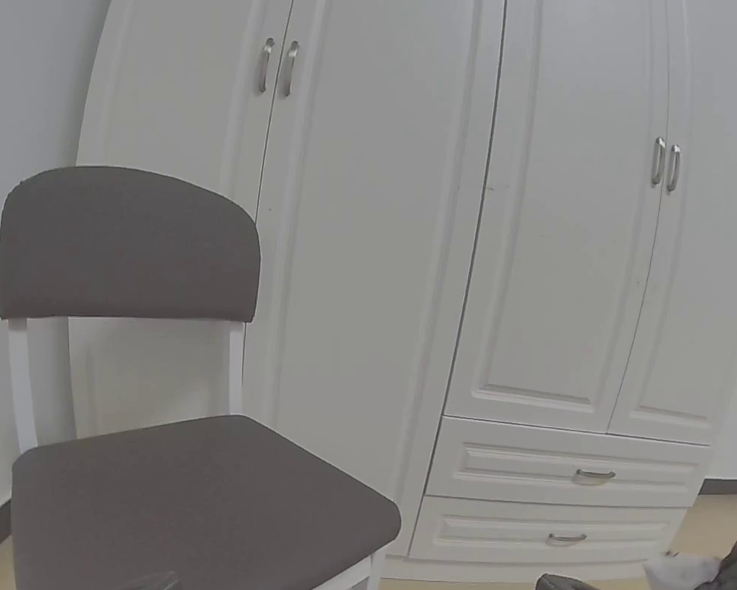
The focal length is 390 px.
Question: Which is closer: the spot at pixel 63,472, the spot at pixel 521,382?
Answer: The spot at pixel 63,472.

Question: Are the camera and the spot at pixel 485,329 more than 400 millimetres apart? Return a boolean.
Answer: True

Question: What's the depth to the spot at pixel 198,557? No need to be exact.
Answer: 261 millimetres.

